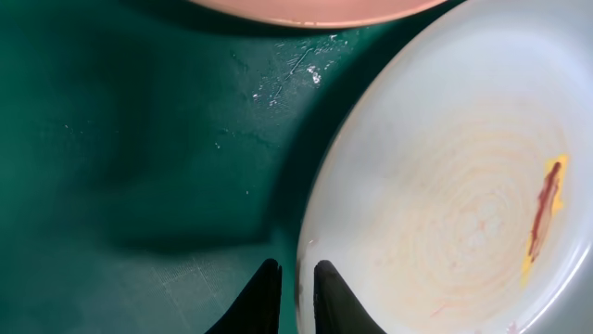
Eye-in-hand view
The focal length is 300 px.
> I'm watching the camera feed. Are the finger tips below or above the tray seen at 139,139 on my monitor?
below
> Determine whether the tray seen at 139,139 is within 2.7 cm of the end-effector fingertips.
nope
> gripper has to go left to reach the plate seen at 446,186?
nope
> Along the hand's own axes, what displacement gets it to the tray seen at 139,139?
left by 46 mm, then up by 41 mm, then forward by 12 mm
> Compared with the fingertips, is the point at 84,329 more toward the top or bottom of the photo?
bottom
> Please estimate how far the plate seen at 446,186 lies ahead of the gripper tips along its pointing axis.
36 mm
